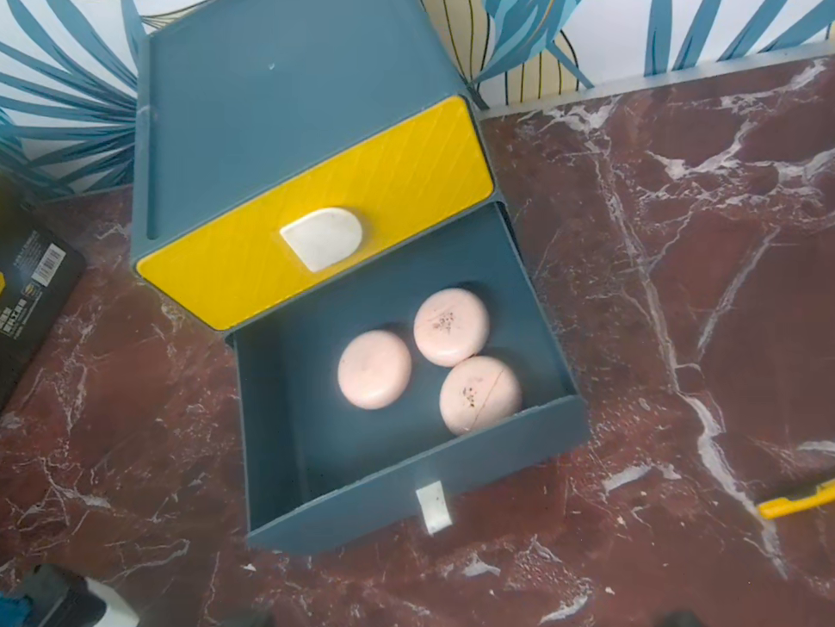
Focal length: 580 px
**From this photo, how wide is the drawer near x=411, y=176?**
2.2 in

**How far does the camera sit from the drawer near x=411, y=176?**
12.0 in

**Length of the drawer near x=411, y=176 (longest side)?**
7.2 in

